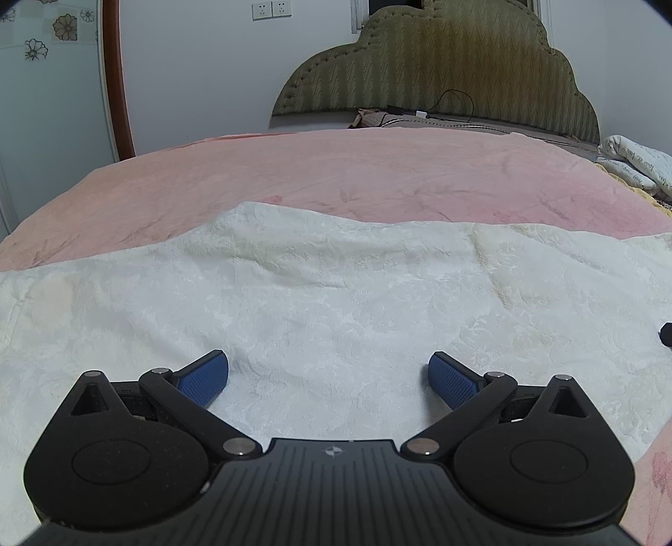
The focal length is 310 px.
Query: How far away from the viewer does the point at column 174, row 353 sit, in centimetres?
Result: approx. 15.1 centimetres
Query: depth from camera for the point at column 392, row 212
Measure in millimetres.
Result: approx. 299 millimetres
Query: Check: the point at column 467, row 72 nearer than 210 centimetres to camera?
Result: yes
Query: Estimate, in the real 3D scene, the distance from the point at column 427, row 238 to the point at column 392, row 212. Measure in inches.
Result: approx. 3.6 inches
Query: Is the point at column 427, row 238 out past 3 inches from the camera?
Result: yes
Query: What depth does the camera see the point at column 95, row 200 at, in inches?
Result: approx. 15.1 inches
